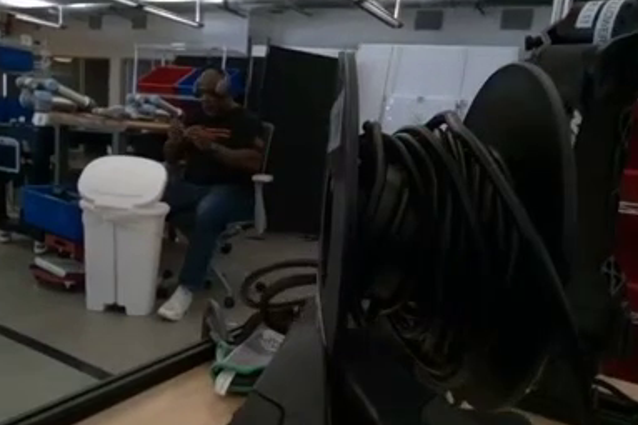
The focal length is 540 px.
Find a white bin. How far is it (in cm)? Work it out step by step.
Location: (124, 180)
Edges: (121, 155), (131, 313)
Span in the image = √((131 − 121)² + (313 − 155)²) = 158 px
Real span ≈ 83.3 cm
Distance = focal length × real span / span in the image = 540 × 83.3 / 158 = 284.7 cm
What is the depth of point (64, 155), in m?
3.568
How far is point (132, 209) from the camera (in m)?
2.682
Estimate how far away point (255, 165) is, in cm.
315.3
